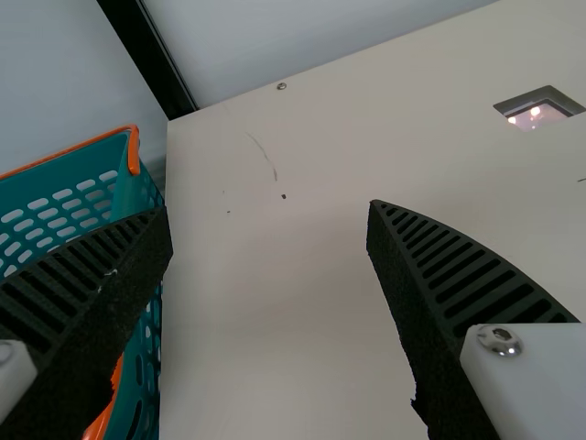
What's the distance from my viewpoint to the teal basket @ x=128, y=182? (in cm) Leave out the unit.

33.1

Estimate depth: the spot at pixel x=64, y=401. (in cm) Leave out the unit.

7.2

Calculate the distance from the teal basket @ x=128, y=182 to the spot at pixel x=181, y=57. (in cm) Leave out the unit.

25.4

Next, the distance between the spot at pixel x=186, y=221 and the spot at pixel x=129, y=128. (in cm) Leave out the unit.

14.0

The spot at pixel x=309, y=119 and the spot at pixel x=186, y=221: which is further from the camera?

spot at pixel x=309, y=119

Is the spot at pixel x=181, y=57 farther from the camera than the spot at pixel x=129, y=128, or is it the other way around?

spot at pixel x=181, y=57

Measure the straight-line distance from the spot at pixel x=357, y=181 to the spot at pixel x=64, y=401. (in cm) Leave out the unit.

29.9

What's the 3D distance the spot at pixel x=451, y=38 to the spot at pixel x=309, y=119? (in cm) Leave out the unit.

22.3

